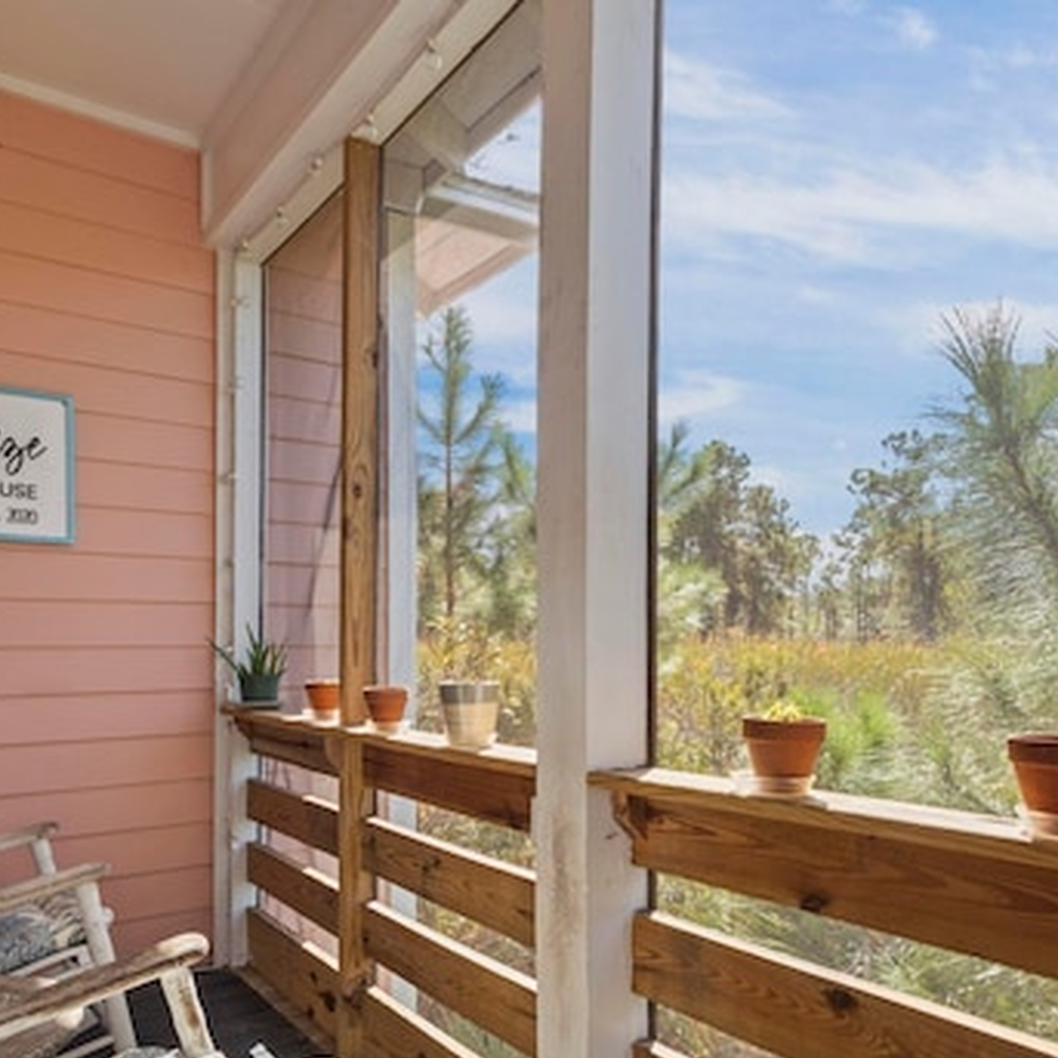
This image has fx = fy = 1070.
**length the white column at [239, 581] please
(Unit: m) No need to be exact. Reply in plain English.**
Estimated 2.3 m.

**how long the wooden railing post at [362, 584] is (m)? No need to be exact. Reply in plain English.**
Roughly 2.3 m at its longest.

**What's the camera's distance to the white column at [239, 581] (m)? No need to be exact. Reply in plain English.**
3.5 m, roughly.

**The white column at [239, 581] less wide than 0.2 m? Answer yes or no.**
yes

